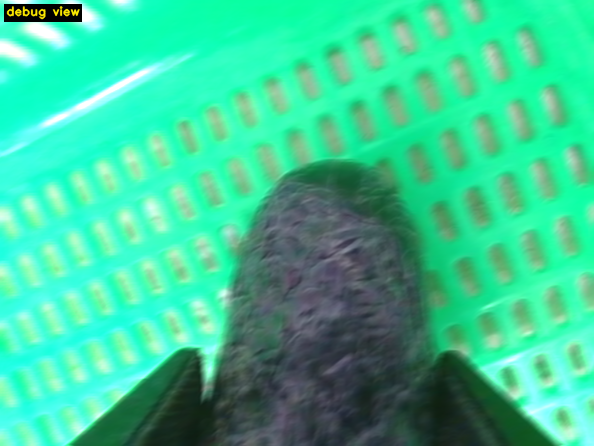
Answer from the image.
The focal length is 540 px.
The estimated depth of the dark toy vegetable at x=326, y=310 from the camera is 7.9 centimetres.
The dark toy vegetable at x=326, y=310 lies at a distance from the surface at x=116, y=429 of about 3.2 centimetres.
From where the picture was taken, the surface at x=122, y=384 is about 12.8 centimetres away.
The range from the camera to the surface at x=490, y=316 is 11.0 centimetres.
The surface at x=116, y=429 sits 7.1 centimetres from the camera.
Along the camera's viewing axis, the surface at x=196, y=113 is 11.3 centimetres out.
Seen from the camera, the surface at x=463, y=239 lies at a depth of 10.8 centimetres.
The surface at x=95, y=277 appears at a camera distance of 12.4 centimetres.
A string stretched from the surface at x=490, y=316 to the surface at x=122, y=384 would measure 8.5 centimetres.
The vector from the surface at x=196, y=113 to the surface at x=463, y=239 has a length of 6.1 centimetres.
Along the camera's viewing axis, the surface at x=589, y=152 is 10.1 centimetres out.
